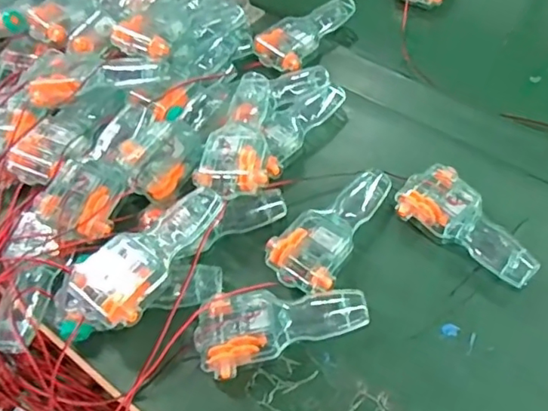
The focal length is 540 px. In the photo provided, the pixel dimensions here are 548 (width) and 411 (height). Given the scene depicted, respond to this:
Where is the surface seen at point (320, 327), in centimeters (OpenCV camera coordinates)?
(3.5, 9.0, 39.8)

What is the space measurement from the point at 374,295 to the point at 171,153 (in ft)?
0.67

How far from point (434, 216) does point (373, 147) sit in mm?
113

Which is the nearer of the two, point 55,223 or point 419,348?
point 419,348

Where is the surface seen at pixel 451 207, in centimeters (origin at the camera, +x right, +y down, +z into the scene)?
(14.5, 0.2, 42.9)

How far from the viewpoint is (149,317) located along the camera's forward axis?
0.44m

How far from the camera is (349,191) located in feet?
1.53

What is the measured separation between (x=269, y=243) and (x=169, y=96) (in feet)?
0.56

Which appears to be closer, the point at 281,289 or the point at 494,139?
the point at 281,289

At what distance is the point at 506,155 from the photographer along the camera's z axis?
0.49 m

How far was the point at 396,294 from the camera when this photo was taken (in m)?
0.42

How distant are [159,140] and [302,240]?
14.3 centimetres

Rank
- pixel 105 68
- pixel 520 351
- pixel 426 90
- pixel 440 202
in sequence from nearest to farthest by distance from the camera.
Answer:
pixel 520 351
pixel 440 202
pixel 105 68
pixel 426 90

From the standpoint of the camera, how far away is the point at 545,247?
1.383ft

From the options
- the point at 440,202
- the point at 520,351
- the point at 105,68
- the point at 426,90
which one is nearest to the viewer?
the point at 520,351

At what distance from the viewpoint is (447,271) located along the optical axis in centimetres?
42.4

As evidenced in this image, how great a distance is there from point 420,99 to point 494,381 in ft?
0.96

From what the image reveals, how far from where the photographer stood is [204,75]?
0.53 m

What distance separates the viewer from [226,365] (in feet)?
1.29

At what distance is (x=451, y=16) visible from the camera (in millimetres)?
612

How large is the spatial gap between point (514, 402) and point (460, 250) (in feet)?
0.40

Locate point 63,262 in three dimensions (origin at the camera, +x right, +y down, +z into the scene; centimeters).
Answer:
(-16.4, 4.4, 45.3)
